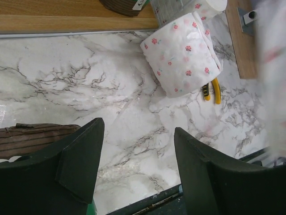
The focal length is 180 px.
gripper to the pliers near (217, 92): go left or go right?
right
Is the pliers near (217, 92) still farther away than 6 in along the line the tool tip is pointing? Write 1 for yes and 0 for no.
1
